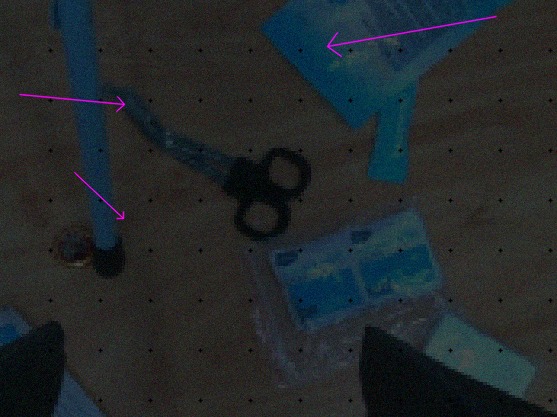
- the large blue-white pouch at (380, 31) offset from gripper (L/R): 109 mm to the right
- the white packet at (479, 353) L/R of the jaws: right
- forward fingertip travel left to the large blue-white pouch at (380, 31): 256 mm
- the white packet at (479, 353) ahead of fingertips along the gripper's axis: 83 mm
